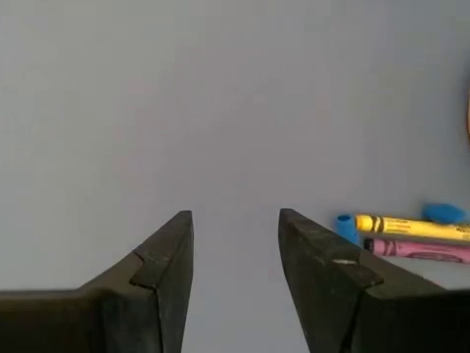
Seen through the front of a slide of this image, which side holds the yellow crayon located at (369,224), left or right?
right
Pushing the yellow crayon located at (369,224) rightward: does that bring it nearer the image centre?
no
